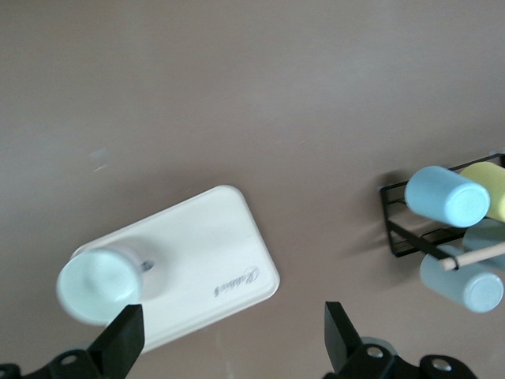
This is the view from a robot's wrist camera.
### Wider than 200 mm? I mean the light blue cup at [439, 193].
No

